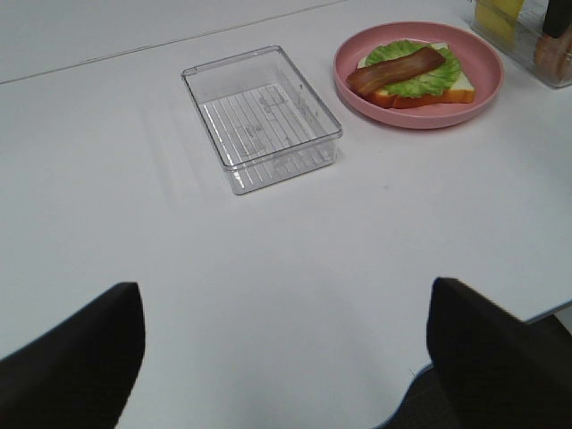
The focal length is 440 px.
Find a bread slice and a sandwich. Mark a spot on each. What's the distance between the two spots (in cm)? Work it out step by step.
Bread slice: pixel (461, 91), depth ≈ 53.4 cm
Sandwich: pixel (406, 73), depth ≈ 54.6 cm
Difference in the image plane ≈ 6.8 cm
Depth difference = 54.6 - 53.4 = 1.2 cm
Straight-line distance = sqrt(difference in the image plane^2 + depth difference^2) = sqrt(6.8^2 + 1.2^2) = 6.9 cm
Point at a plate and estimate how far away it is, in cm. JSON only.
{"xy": [481, 64], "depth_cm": 57.5}
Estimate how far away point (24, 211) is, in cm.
47.2
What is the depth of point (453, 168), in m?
0.485
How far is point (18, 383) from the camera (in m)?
0.072
